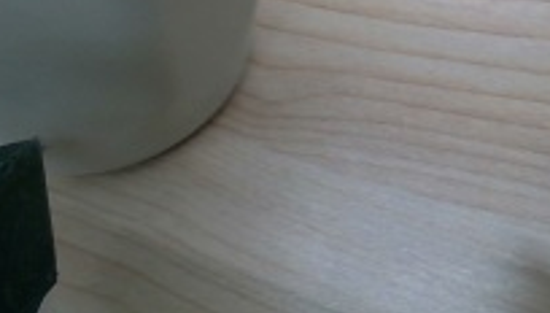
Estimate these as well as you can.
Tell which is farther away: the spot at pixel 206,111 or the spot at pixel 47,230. the spot at pixel 206,111
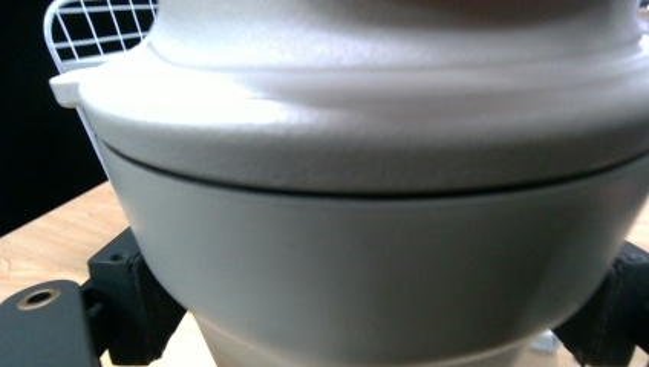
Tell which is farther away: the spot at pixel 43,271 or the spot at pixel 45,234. the spot at pixel 45,234
